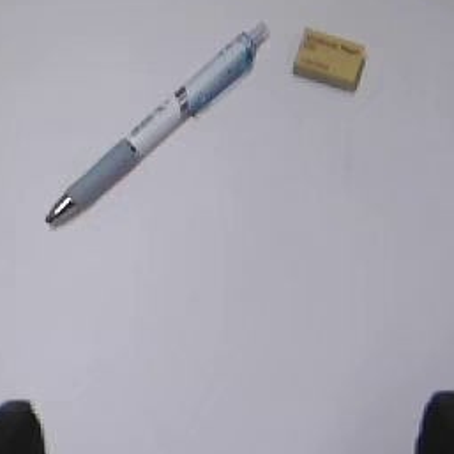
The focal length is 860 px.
To put the eraser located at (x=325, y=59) dead centre, is aiming the camera a bit more to the right the correct fix?
Yes.
Is less or more of the eraser found on the photo's left half than on its right half?
Less.
